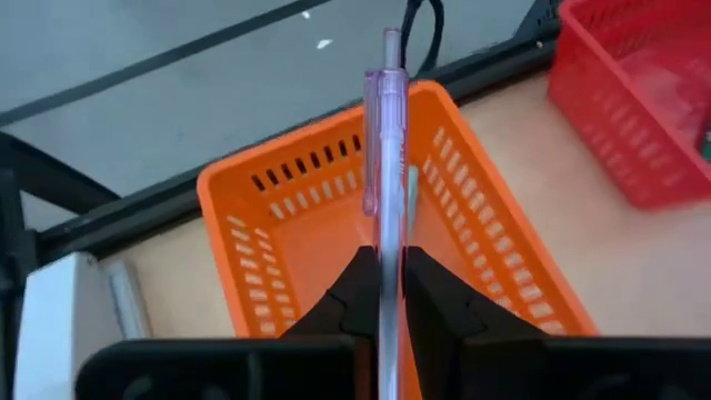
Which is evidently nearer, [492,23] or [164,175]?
[164,175]

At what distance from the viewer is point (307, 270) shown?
0.185m

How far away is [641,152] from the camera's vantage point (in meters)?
0.160

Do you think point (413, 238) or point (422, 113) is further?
point (413, 238)

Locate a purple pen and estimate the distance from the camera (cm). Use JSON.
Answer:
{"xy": [382, 167], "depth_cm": 10.6}

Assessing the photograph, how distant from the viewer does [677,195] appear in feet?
0.502

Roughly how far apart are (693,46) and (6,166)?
401 millimetres

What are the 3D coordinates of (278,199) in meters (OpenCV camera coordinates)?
(-0.039, -0.002, 0.177)

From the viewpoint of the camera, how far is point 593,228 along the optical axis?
0.184 metres

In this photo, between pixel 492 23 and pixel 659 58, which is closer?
pixel 659 58

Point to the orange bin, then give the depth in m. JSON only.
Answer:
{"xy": [292, 179], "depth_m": 0.170}

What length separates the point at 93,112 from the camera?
1316 millimetres

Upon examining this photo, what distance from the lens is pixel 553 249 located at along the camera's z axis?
18.1 cm

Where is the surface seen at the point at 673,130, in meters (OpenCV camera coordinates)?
(0.124, -0.029, 0.139)

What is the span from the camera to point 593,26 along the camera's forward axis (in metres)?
0.182

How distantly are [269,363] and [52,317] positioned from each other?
0.549 feet

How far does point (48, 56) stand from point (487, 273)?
193.5 cm

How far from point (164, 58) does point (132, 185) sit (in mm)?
536

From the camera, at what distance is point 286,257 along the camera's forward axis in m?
0.188
